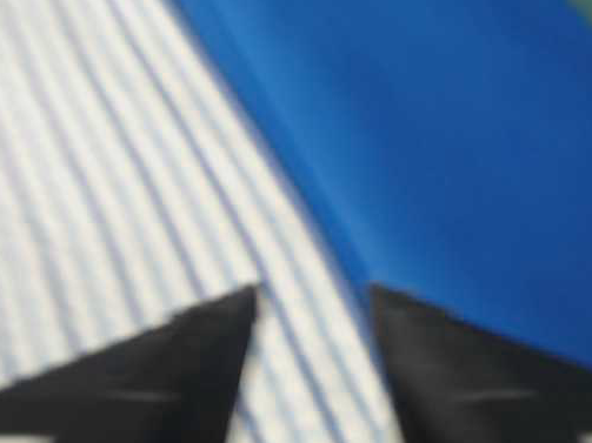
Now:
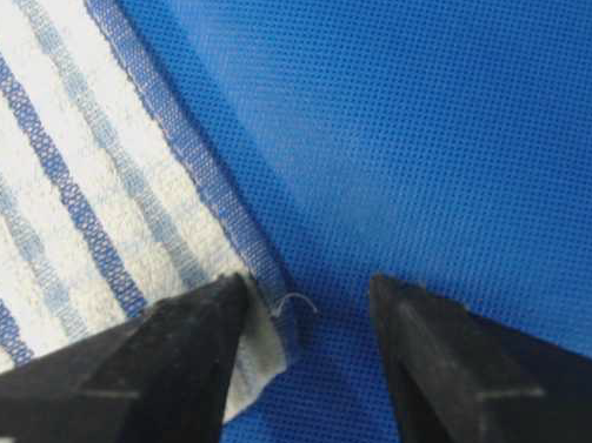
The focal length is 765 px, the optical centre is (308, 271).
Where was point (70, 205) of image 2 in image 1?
[305, 372]
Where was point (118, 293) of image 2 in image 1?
[327, 420]
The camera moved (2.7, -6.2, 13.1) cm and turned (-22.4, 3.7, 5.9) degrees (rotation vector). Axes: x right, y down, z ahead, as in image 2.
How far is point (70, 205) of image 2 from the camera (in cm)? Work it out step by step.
Same point in image 1: (305, 372)
Lens distortion: small
Without the rotation = (305, 372) rotated by (22.4, -3.7, -5.9) degrees = (249, 71)
Disparity in x = 249 - 70 = 179 px
Pixels from centre = 249 - 308 = -59 px
Depth = (focal length * move right - pixels from centre * move ahead) / disparity = (765 * 2.7 - (-59) * 13.1) / 179 = (2065.5 - (-772.9)) / 179 = 2838.4 / 179 = 15.9 cm
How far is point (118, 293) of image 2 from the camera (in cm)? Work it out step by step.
Same point in image 1: (327, 420)
Lens distortion: small
Without the rotation = (327, 420) rotated by (22.4, -3.7, -5.9) degrees = (277, 117)
Disparity in y = 117 - 293 = -176 px
Pixels from centre = 117 - 271 = -154 px
Depth = (focal length * move down - pixels from centre * move ahead) / disparity = (765 * (-6.2) - (-154) * 13.1) / (-176) = (-4743 - (-2017.4)) / (-176) = -2725.6 / (-176) = 15.5 cm
